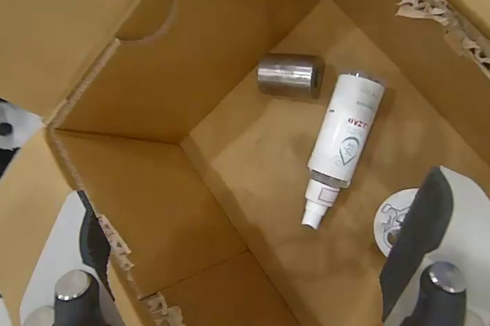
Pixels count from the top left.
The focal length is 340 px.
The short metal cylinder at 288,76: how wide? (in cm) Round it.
4 centimetres.
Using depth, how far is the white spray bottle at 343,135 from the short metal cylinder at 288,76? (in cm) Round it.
8 centimetres.
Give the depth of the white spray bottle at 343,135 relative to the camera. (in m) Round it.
0.27 metres.
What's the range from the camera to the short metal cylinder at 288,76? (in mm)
300 millimetres.
